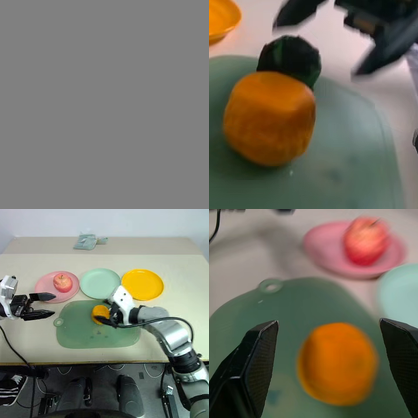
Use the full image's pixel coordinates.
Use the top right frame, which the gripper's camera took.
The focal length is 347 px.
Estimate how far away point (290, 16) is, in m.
0.250
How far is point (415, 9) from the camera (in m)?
0.249
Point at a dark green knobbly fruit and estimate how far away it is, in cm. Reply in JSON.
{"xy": [289, 58], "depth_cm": 31.4}
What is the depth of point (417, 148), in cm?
9.9
